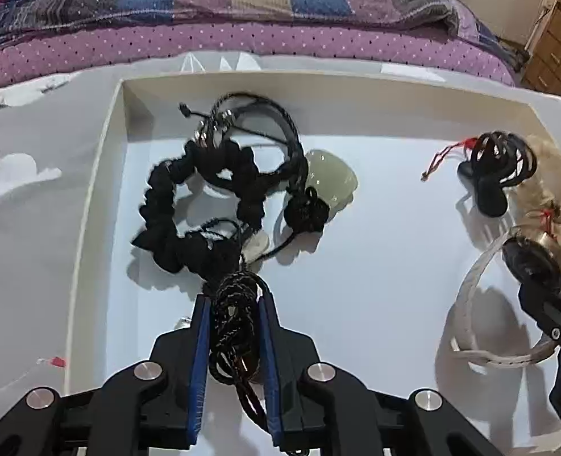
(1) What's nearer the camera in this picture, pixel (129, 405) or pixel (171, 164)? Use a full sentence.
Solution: Between pixel (129, 405) and pixel (171, 164), the lens is nearest to pixel (129, 405).
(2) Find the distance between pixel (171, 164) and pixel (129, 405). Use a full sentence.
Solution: Pixel (171, 164) and pixel (129, 405) are 5.0 inches apart.
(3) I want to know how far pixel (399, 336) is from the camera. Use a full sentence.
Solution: Relative to the camera, pixel (399, 336) sits at a depth of 6.3 inches.
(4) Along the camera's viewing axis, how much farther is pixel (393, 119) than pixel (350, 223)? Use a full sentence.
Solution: Compared with pixel (350, 223), pixel (393, 119) is farther from the lens by 1.5 inches.
